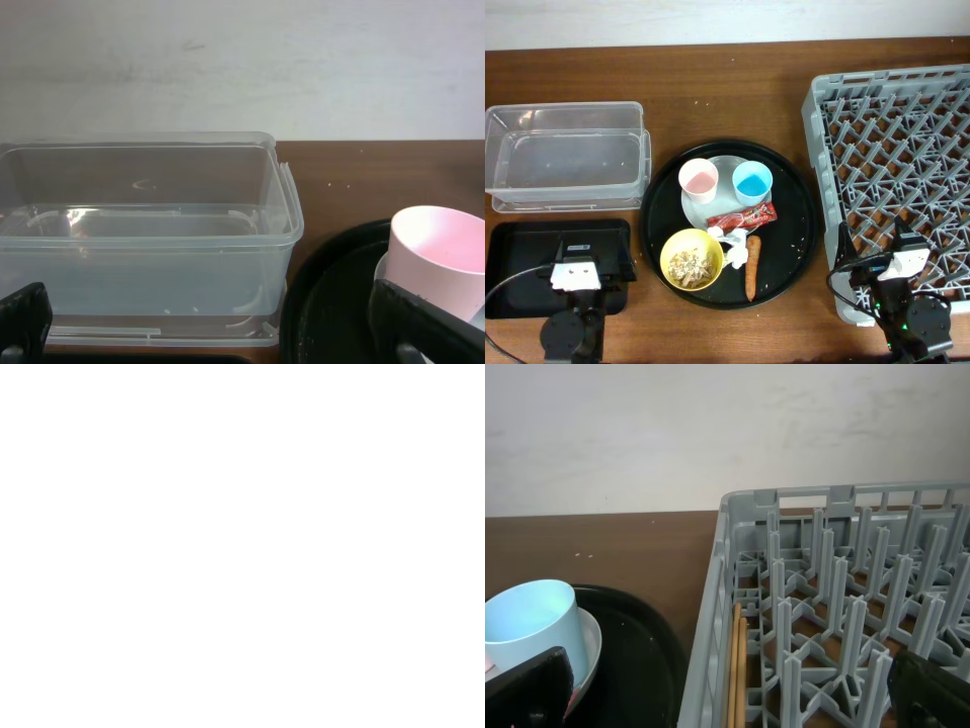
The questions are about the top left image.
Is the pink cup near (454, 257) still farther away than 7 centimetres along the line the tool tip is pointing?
yes

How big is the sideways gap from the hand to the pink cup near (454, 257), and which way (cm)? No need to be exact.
19 right

